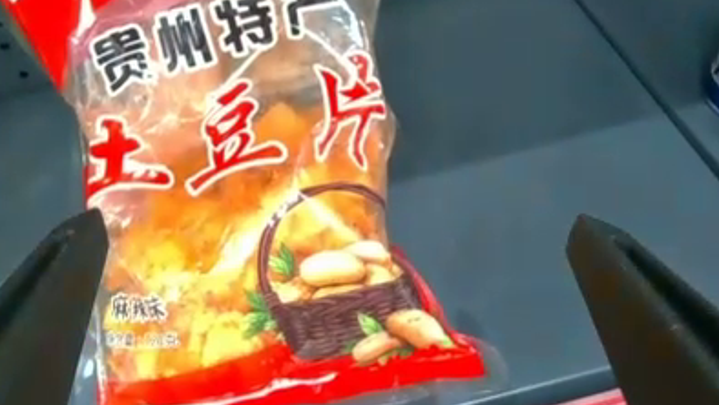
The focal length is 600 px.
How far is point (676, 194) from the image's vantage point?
34.8 centimetres

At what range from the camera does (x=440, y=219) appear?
1.117 ft

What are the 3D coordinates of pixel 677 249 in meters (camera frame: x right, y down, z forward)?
(0.160, 0.025, 0.327)

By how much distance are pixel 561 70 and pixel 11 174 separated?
356 millimetres

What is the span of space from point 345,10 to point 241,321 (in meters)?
0.140

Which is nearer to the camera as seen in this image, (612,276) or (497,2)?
(612,276)

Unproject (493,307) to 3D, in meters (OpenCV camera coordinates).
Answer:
(0.066, 0.053, 0.308)

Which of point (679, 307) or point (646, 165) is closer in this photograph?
point (679, 307)

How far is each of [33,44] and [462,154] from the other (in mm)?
233

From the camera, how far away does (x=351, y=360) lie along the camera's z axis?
266 mm

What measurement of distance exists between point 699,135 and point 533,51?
110 mm

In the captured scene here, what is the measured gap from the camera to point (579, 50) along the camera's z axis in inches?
16.44

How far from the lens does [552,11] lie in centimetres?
44.0

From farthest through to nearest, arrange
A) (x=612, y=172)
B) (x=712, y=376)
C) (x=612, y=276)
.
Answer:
(x=612, y=172) → (x=612, y=276) → (x=712, y=376)

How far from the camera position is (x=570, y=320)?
303 millimetres

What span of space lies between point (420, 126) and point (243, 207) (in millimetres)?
159

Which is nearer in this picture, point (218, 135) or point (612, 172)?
point (218, 135)

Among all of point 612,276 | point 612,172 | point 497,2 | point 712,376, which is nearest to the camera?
point 712,376

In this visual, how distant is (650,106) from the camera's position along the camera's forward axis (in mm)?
387

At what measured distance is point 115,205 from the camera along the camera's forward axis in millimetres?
264

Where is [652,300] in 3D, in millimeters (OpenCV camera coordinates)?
(48, 16, 104)

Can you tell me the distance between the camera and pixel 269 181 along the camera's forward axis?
25.5 centimetres
